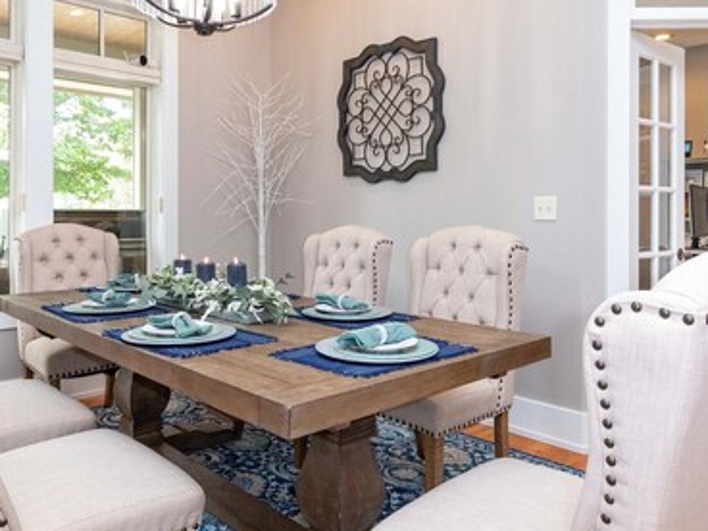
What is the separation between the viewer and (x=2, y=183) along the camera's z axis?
372 cm

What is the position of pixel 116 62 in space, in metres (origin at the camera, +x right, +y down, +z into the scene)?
(-1.49, -1.26, 4.13)

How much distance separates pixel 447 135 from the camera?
12.3 ft

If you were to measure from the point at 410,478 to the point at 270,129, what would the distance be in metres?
2.86

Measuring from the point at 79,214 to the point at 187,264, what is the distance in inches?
66.6

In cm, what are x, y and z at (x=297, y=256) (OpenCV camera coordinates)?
(-41, -5, 467)

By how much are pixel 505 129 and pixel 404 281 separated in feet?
3.61

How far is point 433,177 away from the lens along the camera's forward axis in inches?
150

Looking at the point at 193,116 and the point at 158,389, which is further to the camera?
the point at 193,116

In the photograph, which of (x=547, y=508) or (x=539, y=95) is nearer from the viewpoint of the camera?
(x=547, y=508)

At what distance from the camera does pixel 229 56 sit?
4.67 meters

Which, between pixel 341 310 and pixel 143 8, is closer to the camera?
pixel 341 310

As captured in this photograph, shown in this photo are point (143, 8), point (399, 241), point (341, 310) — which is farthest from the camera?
point (399, 241)

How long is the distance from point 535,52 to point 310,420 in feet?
8.91

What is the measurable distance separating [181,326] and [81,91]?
9.50 feet

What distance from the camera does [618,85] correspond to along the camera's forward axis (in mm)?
3186

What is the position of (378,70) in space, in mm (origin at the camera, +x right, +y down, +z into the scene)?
(140, -1181, 4111)

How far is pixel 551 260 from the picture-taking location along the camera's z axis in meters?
3.30

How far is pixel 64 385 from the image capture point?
3.88 m

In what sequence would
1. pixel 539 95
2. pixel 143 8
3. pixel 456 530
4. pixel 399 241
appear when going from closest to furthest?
pixel 456 530, pixel 143 8, pixel 539 95, pixel 399 241

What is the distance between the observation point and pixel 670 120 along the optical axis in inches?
141

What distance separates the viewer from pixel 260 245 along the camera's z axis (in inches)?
177

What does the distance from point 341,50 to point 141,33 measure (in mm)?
1305
